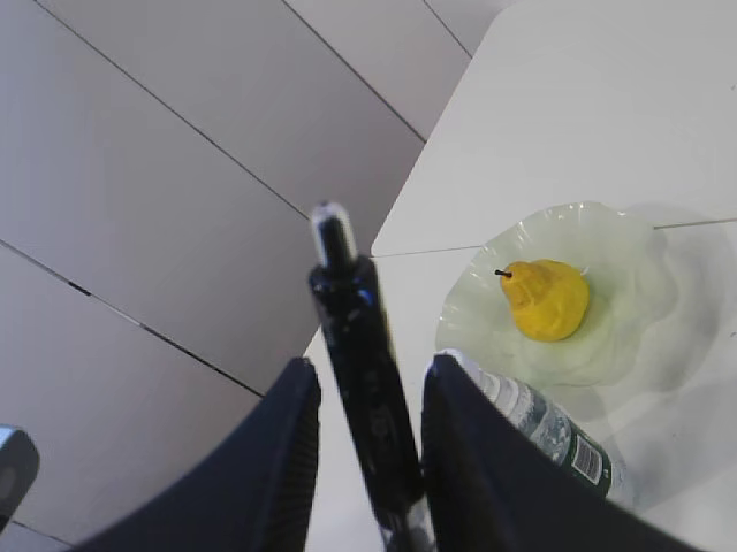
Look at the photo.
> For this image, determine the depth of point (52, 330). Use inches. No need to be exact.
43 inches, roughly.
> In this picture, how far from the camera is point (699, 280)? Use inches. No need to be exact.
About 18 inches from the camera.
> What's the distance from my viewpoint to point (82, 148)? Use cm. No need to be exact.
Maybe 114 centimetres.
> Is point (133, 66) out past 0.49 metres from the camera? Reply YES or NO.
YES
